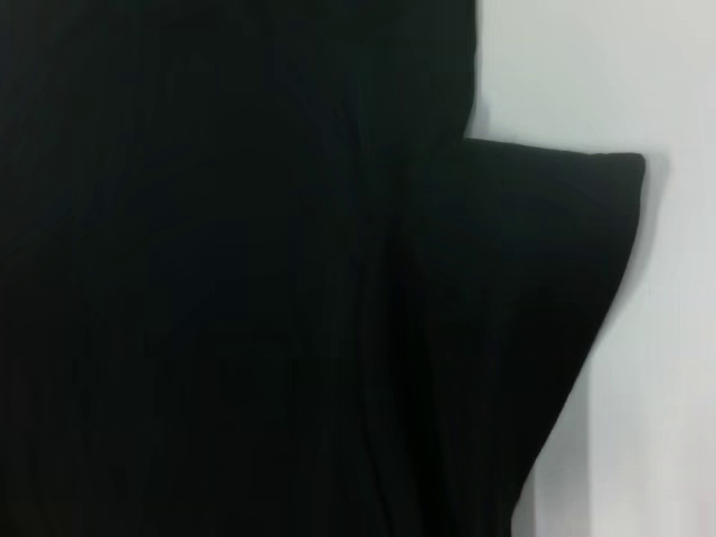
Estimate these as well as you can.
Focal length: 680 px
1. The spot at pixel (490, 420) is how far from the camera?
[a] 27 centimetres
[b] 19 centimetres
[a] 27 centimetres
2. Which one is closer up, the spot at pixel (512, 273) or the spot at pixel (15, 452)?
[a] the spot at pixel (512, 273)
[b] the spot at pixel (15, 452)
[a] the spot at pixel (512, 273)
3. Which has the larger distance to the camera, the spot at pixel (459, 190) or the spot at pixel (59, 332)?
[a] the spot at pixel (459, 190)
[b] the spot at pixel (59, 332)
[b] the spot at pixel (59, 332)
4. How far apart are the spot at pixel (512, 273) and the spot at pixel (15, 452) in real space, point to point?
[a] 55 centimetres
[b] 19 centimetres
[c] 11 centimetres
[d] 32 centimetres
[d] 32 centimetres
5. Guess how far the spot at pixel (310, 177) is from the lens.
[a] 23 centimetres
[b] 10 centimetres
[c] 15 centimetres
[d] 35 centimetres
[d] 35 centimetres
